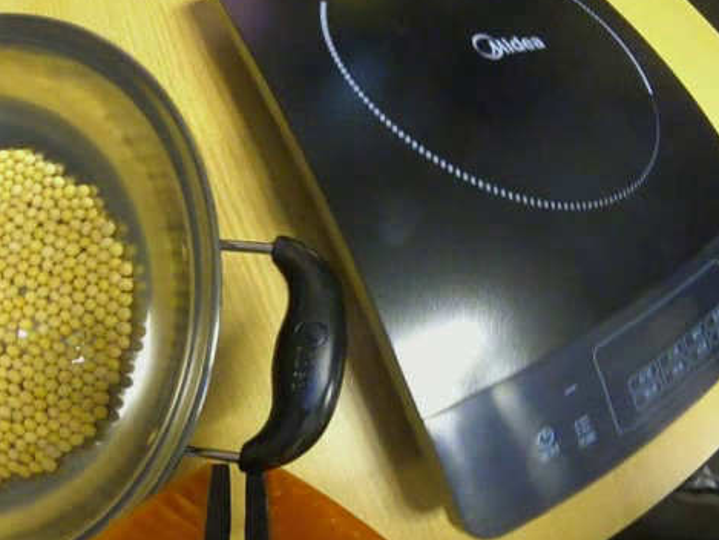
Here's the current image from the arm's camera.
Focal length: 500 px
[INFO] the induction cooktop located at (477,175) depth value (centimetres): 19.7
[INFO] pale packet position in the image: not found
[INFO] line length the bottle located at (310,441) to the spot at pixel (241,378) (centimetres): bottle not visible
